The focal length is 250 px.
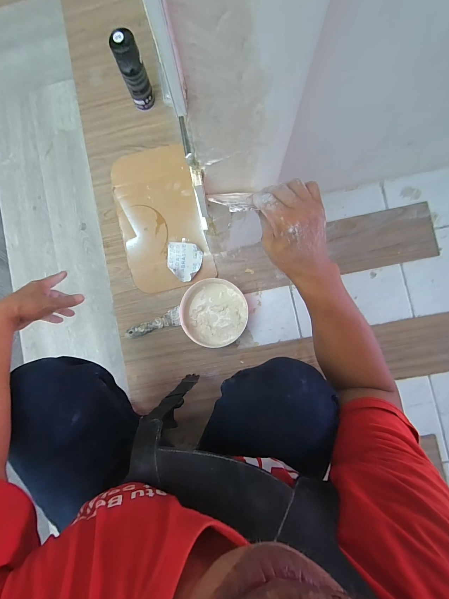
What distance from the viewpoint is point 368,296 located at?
71.4cm

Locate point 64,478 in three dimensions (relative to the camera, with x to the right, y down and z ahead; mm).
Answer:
(-227, 255, 333)

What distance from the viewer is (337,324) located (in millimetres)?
371

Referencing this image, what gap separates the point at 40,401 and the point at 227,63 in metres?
0.437

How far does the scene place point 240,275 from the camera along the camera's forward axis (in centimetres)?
72.5

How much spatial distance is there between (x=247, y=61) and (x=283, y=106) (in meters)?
0.069

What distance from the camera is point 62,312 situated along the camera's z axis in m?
0.514

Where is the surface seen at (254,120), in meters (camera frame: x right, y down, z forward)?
(0.032, -0.192, 0.289)

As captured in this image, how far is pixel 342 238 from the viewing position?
0.721 meters

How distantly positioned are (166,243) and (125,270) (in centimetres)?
14.5

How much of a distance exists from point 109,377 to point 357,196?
767 millimetres

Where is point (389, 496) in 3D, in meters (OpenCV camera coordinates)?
(0.148, 0.179, 0.225)

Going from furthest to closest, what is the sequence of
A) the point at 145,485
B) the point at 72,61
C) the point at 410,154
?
the point at 72,61
the point at 410,154
the point at 145,485

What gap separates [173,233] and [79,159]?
0.374 meters

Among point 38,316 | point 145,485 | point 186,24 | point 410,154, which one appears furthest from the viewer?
point 410,154

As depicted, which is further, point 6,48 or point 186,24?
point 6,48

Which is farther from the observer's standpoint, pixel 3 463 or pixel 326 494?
pixel 3 463

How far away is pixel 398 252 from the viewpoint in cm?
70.5

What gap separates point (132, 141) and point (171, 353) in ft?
2.103

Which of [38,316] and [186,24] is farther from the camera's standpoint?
[38,316]

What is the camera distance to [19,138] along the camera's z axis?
0.779 m

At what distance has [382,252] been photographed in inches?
27.89

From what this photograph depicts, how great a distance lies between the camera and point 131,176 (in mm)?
747
